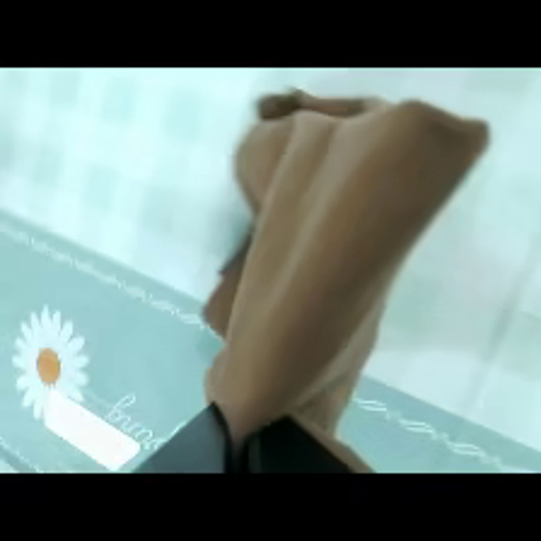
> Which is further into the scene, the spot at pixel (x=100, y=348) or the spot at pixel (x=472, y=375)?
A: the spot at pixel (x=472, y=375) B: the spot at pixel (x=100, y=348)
B: the spot at pixel (x=100, y=348)
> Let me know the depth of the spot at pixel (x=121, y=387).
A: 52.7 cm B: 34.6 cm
A: 52.7 cm
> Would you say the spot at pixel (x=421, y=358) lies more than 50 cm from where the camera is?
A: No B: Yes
A: No
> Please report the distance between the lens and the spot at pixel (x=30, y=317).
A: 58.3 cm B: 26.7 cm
A: 58.3 cm
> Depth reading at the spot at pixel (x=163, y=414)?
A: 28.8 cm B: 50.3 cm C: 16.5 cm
B: 50.3 cm
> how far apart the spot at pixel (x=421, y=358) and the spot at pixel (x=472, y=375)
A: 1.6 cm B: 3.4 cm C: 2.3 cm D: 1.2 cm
B: 3.4 cm
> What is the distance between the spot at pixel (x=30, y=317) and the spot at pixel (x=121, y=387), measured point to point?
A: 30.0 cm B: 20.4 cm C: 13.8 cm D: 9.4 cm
C: 13.8 cm
